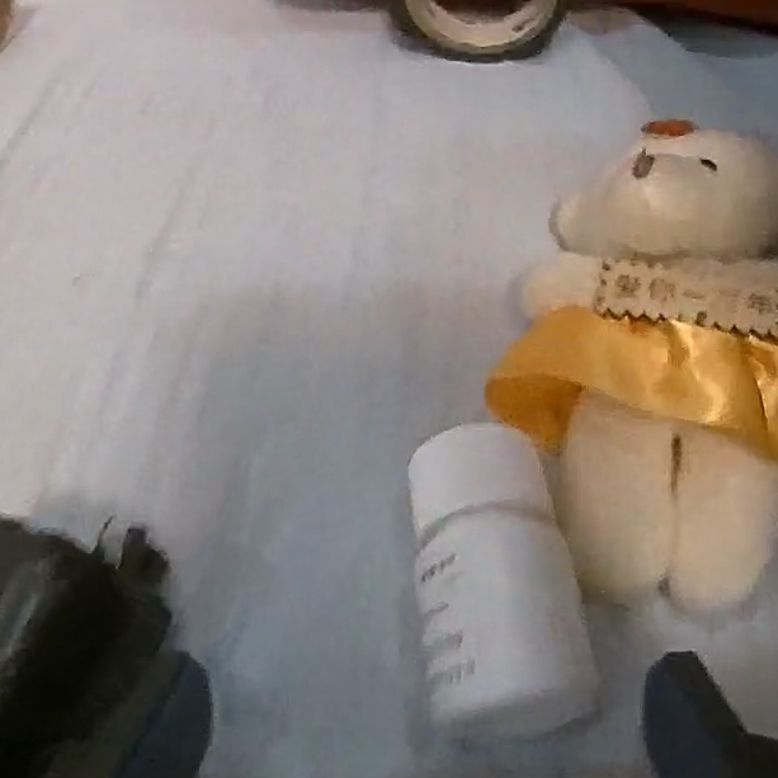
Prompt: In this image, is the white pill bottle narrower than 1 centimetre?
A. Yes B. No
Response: B

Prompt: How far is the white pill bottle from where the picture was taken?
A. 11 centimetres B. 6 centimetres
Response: A

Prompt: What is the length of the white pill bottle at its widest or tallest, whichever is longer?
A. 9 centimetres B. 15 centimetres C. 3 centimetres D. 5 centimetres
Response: D

